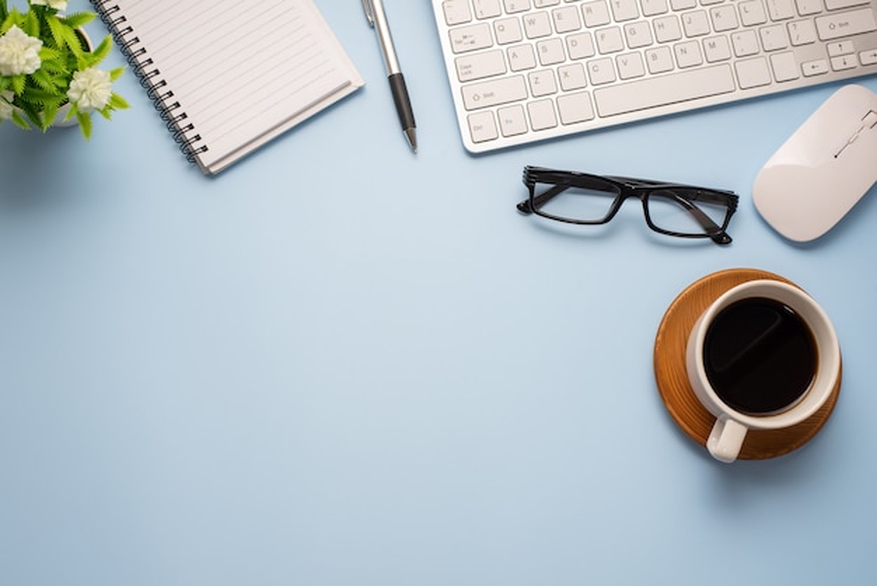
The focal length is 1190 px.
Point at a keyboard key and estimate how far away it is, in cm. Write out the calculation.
Position in the image: (664, 90)
Opposite edges: (596, 103), (733, 77)
Apparent size = sqrt((733 - 596)**2 + (103 - 77)**2) = 139 px
Physical size ~ 9.2 cm
Distance from the camera = focal length * physical size / apparent size = 1190 * 9.2 / 139 = 78.8 cm
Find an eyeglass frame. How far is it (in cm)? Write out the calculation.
Position in the image: (626, 194)
Opposite edges: (523, 180), (733, 213)
Apparent size = sqrt((733 - 523)**2 + (213 - 180)**2) = 213 px
Physical size ~ 13.9 cm
Distance from the camera = focal length * physical size / apparent size = 1190 * 13.9 / 213 = 77.7 cm
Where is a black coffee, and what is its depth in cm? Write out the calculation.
Position in the image: (760, 356)
Opposite edges: (737, 302), (782, 410)
Apparent size = sqrt((782 - 737)**2 + (410 - 302)**2) = 117 px
Physical size ~ 7.1 cm
Distance from the camera = focal length * physical size / apparent size = 1190 * 7.1 / 117 = 72.2 cm
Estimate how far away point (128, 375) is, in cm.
78.0
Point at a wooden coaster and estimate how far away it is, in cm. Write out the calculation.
Position in the image: (682, 387)
Opposite edges: (673, 302), (774, 456)
Apparent size = sqrt((774 - 673)**2 + (456 - 302)**2) = 184 px
Physical size ~ 11.7 cm
Distance from the camera = focal length * physical size / apparent size = 1190 * 11.7 / 184 = 75.7 cm
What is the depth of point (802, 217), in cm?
77.6
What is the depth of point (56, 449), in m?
0.78
